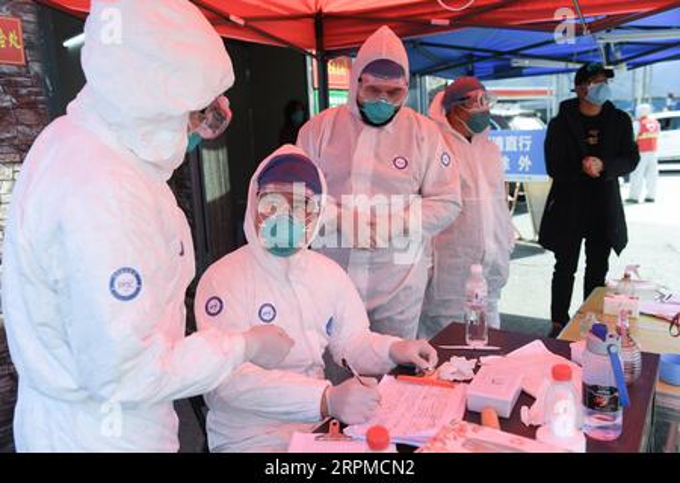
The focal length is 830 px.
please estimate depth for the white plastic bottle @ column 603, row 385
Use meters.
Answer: Roughly 1.769 m from the viewpoint.
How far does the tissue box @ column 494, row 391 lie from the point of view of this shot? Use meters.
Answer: Roughly 1.825 m from the viewpoint.
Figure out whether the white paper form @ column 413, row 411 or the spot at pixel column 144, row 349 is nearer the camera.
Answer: The spot at pixel column 144, row 349 is nearer.
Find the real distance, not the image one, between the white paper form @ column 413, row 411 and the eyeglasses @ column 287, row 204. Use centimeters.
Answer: Estimated: 60.7 cm.
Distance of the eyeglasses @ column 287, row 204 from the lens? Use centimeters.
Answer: Roughly 208.0 cm.
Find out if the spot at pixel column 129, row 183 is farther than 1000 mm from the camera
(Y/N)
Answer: Y.
